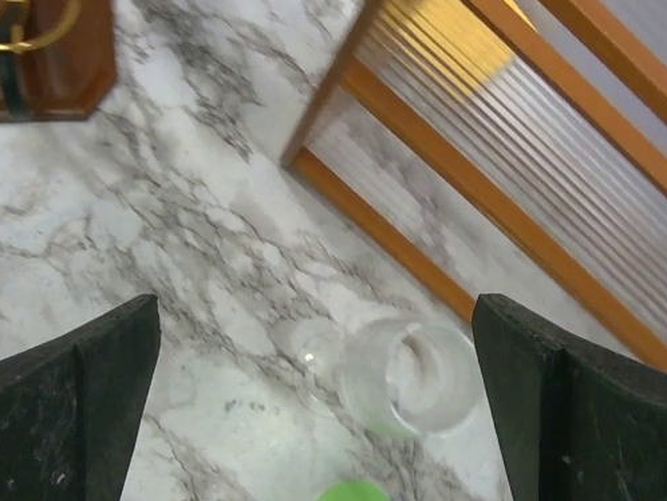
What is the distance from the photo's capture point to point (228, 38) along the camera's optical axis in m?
0.48

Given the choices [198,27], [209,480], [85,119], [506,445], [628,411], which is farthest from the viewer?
[198,27]

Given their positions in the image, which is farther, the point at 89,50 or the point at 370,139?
the point at 370,139

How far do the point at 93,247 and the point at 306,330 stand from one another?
178 millimetres

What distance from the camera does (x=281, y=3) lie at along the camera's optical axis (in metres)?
0.50

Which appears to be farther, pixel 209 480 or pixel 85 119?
pixel 85 119

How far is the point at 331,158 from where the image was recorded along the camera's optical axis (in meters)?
0.48

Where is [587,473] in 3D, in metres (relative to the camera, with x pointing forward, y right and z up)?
(0.085, 0.041, -0.036)

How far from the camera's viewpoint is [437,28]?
0.53 m

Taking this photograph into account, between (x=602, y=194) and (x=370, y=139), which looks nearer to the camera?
(x=370, y=139)

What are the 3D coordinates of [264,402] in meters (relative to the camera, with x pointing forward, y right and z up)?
(0.417, -0.054, -0.119)

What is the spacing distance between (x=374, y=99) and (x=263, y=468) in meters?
0.28

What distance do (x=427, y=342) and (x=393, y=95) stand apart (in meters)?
0.15

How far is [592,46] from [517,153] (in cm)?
34.9

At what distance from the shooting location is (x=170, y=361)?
0.40 m

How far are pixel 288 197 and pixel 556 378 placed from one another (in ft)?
1.24

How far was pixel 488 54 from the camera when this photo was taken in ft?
1.77

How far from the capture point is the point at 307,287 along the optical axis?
447 mm

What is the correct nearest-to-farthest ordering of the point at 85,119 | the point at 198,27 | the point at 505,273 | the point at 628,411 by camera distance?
the point at 628,411, the point at 85,119, the point at 198,27, the point at 505,273

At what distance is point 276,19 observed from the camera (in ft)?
1.62

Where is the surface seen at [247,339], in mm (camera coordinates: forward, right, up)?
(423, -69, -71)

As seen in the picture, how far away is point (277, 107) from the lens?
475 millimetres
